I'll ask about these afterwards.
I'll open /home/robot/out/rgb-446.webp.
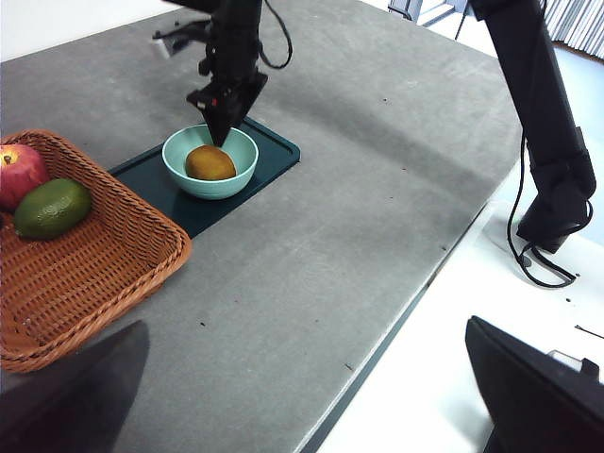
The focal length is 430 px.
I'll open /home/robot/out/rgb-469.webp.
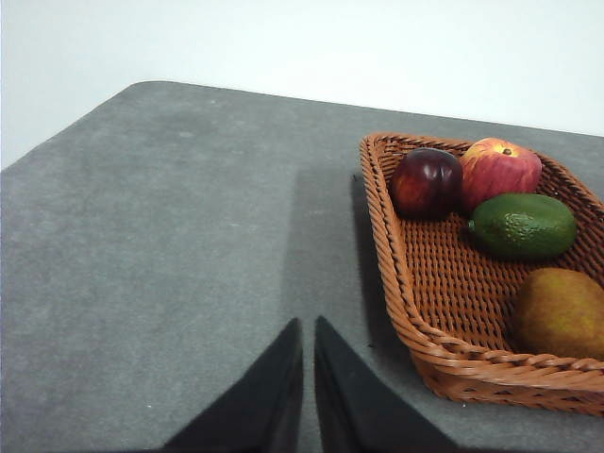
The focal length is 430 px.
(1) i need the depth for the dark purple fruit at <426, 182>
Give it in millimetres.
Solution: 366
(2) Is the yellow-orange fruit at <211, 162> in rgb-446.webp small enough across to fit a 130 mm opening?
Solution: yes
